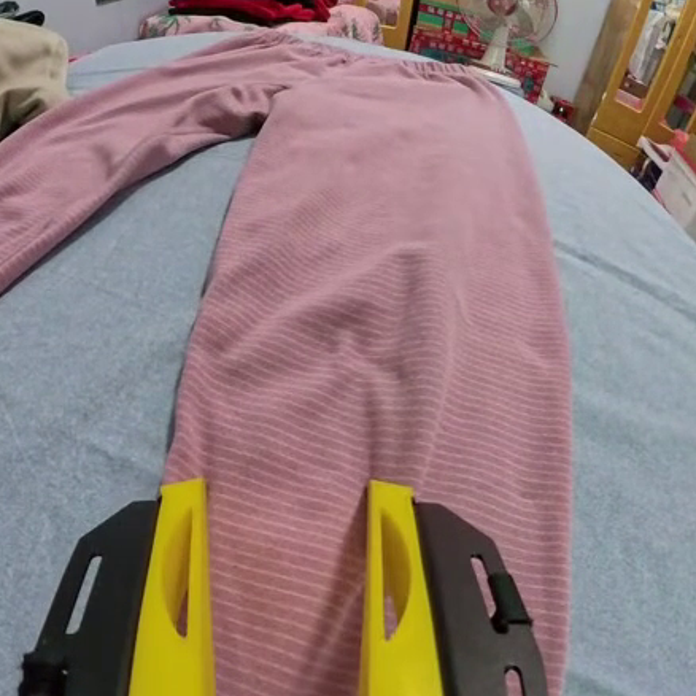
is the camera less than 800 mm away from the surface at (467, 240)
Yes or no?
Yes

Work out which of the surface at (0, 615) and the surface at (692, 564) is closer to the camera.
The surface at (0, 615)

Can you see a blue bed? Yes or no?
Yes

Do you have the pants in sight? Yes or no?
Yes

